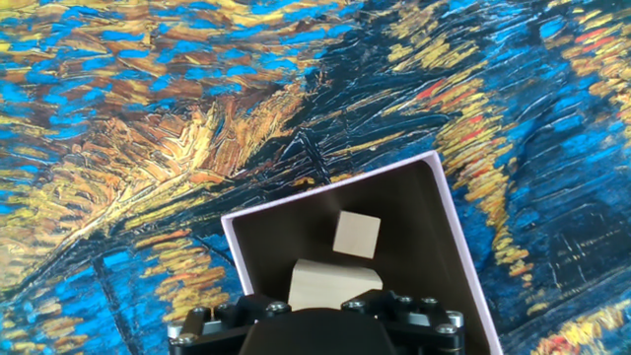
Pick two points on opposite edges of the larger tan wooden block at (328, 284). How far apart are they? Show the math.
Real span ≈ 6.1 cm
Edge pixels: (291, 284), (382, 284)
Span in pixels = 382 − 291 = 91 px
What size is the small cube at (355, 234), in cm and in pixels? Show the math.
Real span ≈ 3.1 cm
Edge pixels: (352, 255), (360, 214)
Span in pixels = √((360 − 352)² + (255 − 214)²) = 42 px
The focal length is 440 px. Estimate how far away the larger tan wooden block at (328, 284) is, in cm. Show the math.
Depth = focal length × real span ÷ span in pixels = 440 × 6.1 ÷ 91 = 29.5 cm
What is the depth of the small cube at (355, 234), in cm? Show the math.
Depth = focal length × real span ÷ span in pixels = 440 × 3.1 ÷ 42 = 32.5 cm
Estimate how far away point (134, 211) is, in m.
0.36
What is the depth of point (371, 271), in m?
0.34
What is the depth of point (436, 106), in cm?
36.0
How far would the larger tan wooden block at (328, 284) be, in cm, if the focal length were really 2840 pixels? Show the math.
Depth = focal length × real span ÷ span in pixels = 2840 × 6.1 ÷ 91 = 190.4 cm
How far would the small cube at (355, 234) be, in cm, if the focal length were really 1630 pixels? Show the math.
Depth = focal length × real span ÷ span in pixels = 1630 × 3.1 ÷ 42 = 120.3 cm
